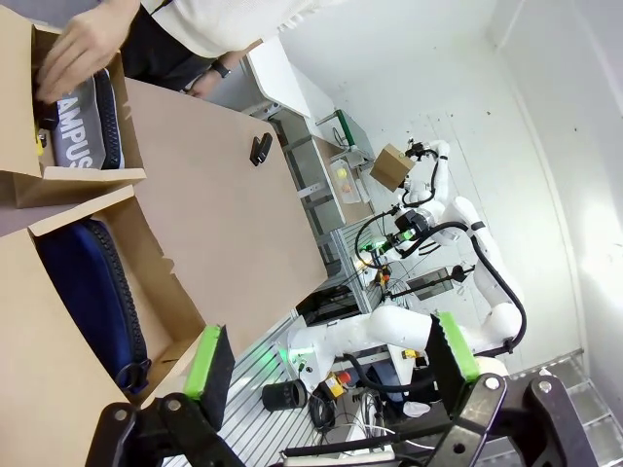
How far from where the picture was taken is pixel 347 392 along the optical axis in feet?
4.273

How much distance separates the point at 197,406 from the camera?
0.093 m

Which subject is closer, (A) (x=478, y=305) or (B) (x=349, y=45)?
(B) (x=349, y=45)

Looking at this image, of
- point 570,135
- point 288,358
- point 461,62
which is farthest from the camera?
point 461,62

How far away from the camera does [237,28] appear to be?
0.696 m

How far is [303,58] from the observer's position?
2633 mm

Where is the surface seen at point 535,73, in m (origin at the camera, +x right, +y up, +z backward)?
(1.855, 1.373, -2.278)

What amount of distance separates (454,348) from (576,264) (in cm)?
361.1

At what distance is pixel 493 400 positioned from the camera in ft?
0.264

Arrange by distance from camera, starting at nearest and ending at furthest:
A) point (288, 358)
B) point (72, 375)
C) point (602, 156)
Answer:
point (72, 375)
point (288, 358)
point (602, 156)

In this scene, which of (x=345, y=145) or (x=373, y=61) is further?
(x=373, y=61)

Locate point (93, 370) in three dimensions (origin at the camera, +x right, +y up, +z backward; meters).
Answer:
(-0.221, -0.133, -0.294)

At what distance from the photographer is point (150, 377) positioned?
1.311 ft

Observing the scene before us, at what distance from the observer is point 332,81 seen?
316.1 centimetres

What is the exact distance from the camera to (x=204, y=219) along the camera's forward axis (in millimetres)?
706

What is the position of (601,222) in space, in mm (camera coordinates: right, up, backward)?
(2277, 132, -2110)

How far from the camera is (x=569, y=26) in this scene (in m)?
1.549

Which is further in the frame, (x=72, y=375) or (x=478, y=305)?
(x=478, y=305)

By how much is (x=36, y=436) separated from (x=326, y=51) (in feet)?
9.740

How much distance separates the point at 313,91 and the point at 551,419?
2.483 meters

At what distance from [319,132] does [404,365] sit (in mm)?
1640

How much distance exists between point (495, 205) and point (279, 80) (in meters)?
2.471

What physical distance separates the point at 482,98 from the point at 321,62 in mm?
1555
